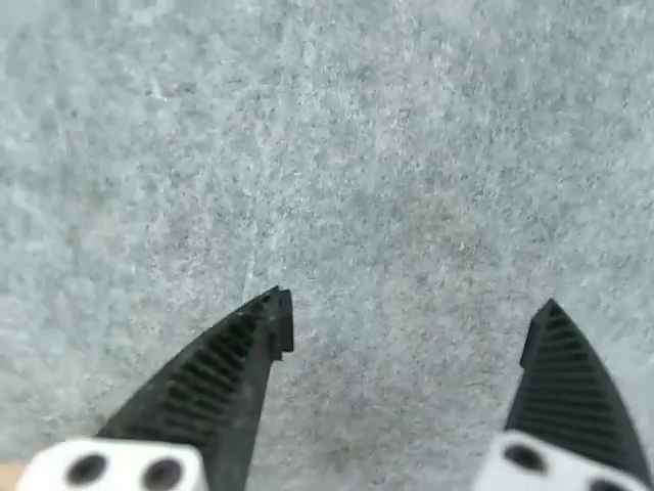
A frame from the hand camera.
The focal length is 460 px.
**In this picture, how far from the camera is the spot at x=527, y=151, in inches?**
approximately 8.0 inches

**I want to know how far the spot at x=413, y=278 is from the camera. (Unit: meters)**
approximately 0.210 meters

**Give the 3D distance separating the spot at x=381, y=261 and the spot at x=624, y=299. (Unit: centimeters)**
approximately 12.6 centimeters

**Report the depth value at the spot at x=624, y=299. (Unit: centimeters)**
approximately 22.9 centimeters

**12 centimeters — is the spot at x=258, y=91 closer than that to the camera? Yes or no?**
no

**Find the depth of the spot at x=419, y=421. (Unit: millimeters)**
approximately 227 millimeters

